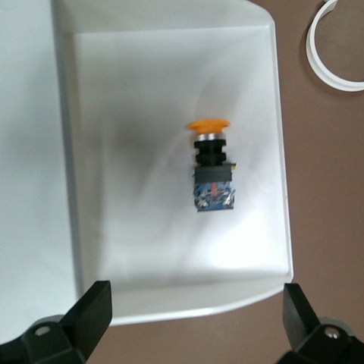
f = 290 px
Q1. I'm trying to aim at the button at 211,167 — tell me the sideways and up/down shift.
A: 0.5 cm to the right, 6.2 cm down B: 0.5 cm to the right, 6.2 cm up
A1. B

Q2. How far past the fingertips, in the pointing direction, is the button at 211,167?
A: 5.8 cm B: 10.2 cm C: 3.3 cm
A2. B

